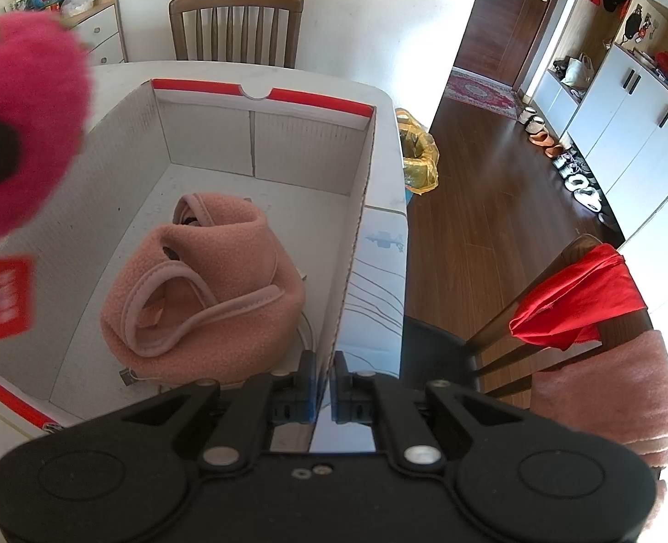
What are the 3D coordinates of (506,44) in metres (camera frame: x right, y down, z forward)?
(1.458, -1.897, 2.117)

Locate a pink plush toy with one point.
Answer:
(14, 121)

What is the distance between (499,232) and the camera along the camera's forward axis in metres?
1.409

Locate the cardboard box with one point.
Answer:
[351, 258]

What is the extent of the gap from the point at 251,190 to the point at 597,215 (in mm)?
2195

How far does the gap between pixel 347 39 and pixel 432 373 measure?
108.8 cm

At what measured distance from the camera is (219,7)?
2.728 ft

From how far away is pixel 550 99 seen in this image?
2007 millimetres

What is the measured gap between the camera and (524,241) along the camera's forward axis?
1.410m

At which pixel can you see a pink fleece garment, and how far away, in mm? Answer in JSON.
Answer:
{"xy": [207, 281], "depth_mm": 173}

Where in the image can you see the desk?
[388, 116]

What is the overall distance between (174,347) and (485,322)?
1179mm

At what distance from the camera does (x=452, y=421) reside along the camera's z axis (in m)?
0.070

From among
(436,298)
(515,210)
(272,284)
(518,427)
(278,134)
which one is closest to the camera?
(518,427)

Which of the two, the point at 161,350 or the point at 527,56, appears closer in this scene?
the point at 161,350

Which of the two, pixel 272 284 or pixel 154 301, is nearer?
pixel 154 301

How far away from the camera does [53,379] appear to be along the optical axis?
0.192 meters

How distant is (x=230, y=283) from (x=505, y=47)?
3115mm

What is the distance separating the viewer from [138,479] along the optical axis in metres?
0.044

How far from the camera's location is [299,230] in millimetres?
304

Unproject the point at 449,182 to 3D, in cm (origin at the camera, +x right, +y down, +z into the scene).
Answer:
(55.3, -42.6, 153.7)
